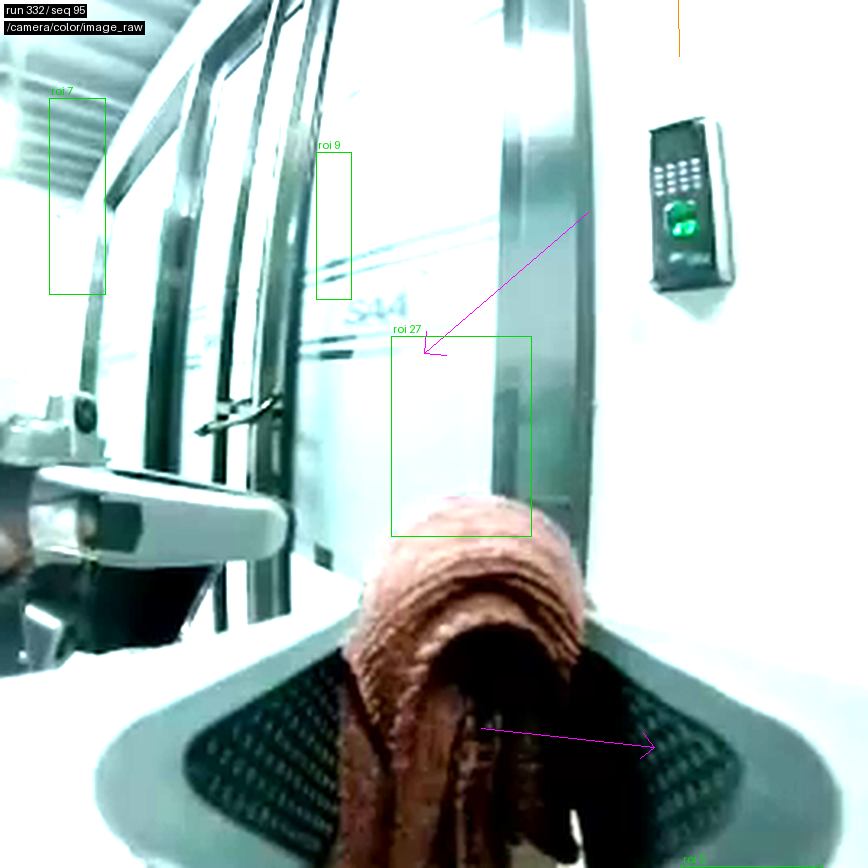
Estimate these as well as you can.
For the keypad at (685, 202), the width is 3.3 inches.
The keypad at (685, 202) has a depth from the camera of 18.7 inches.
